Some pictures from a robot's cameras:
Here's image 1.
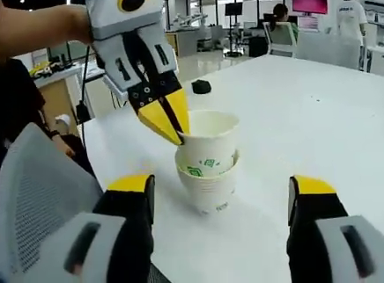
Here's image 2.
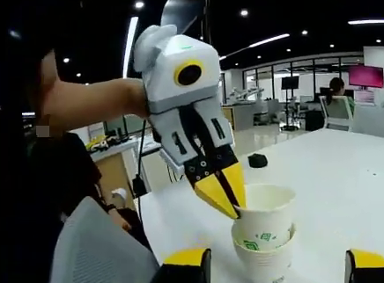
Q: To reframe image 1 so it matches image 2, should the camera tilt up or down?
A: up
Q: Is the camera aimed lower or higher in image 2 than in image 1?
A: higher
